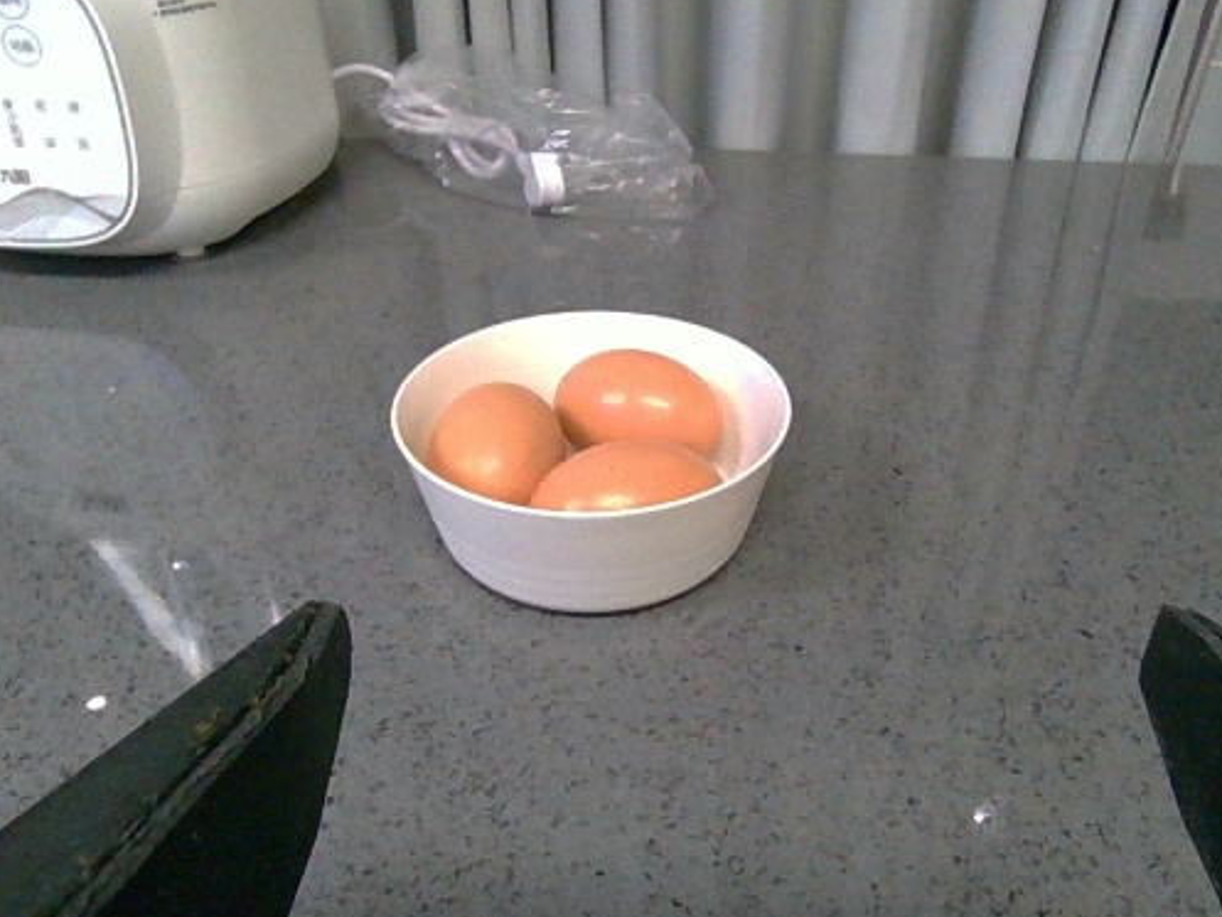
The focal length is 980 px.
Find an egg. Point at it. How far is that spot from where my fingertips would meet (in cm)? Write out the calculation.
Where the fingertips would meet: at (727, 634), depth: about 10.0 cm
Egg: at (618, 392), depth: about 31.6 cm
Forward = object depth - fingertip depth = 31.6 - 10.0 = 21.6 cm
Right of the fingertips: about -1.8 cm
Down from the fingertips: about -3.0 cm
Straight-line distance = sqrt(forward^2 + right^2 + down^2) = sqrt(21.6^2 + (-1.8)^2 + (-3.0)^2) = 21.9 cm
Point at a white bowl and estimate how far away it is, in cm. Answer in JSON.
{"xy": [625, 561], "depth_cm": 25.8}
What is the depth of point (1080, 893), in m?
0.208
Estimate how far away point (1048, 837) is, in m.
0.220
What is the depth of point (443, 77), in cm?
63.9
